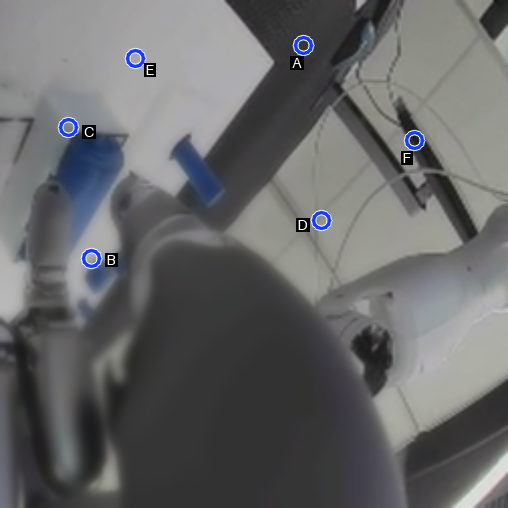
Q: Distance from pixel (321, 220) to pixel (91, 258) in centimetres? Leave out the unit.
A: 147.6
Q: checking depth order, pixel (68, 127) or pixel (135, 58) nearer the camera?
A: pixel (68, 127)
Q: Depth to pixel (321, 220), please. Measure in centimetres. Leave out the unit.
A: 166.5
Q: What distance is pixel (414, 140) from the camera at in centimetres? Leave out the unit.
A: 63.9
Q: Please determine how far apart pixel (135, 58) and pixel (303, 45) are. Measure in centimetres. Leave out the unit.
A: 29.6
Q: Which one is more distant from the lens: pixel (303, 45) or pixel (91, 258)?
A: pixel (303, 45)
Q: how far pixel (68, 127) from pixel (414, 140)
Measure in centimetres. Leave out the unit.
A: 65.8
